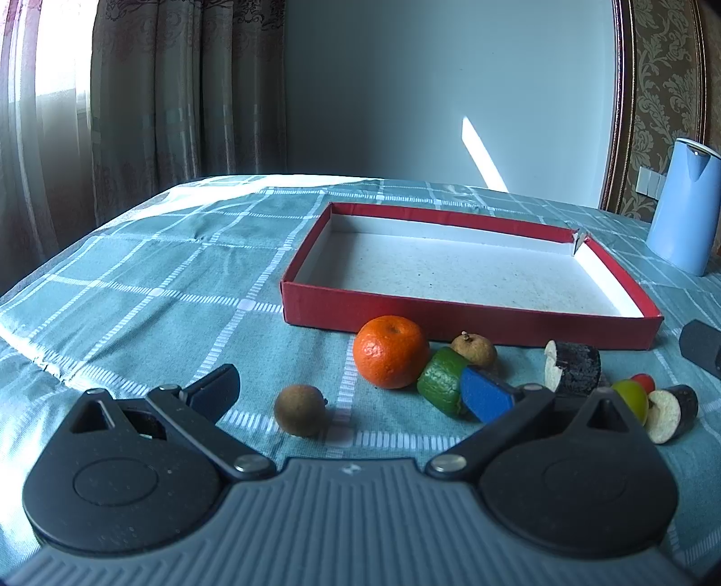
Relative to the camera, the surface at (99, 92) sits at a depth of 0.535 m.
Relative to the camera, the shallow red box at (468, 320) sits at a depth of 0.207 m.
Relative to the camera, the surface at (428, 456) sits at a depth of 0.147 m.
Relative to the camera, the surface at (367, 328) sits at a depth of 0.190 m.
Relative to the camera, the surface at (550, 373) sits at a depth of 0.176 m.
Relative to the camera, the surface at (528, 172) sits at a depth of 1.012 m.
